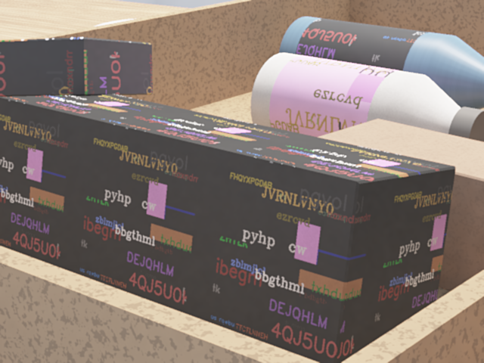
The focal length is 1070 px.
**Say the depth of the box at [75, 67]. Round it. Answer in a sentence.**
Its depth is about 52 centimeters.

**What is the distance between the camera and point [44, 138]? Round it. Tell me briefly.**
Close to 47 centimeters.

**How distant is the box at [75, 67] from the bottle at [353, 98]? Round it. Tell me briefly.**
About 18 centimeters apart.

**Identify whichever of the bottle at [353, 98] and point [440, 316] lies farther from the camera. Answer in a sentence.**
The bottle at [353, 98] sits farther back.

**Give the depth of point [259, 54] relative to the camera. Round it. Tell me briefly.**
Estimated at 84 centimeters.

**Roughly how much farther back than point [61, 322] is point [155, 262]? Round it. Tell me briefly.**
By about 12 centimeters.

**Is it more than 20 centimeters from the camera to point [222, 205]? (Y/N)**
Y

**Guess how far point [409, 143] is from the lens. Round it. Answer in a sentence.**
The depth is 50 centimeters.

